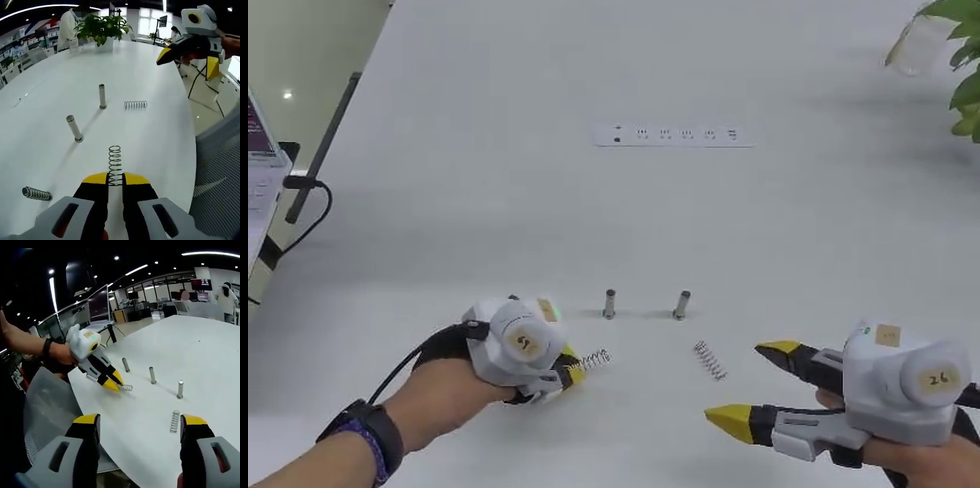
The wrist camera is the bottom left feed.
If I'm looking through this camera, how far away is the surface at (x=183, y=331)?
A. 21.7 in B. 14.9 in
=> A
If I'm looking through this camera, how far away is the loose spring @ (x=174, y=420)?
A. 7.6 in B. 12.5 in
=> A
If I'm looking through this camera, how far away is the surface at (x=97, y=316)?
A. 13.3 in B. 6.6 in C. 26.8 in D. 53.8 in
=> C
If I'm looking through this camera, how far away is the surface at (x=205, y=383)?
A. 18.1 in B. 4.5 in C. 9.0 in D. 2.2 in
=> C
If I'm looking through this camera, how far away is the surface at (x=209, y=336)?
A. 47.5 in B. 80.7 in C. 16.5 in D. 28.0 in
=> C
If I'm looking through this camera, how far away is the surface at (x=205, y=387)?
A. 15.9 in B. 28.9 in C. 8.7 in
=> C
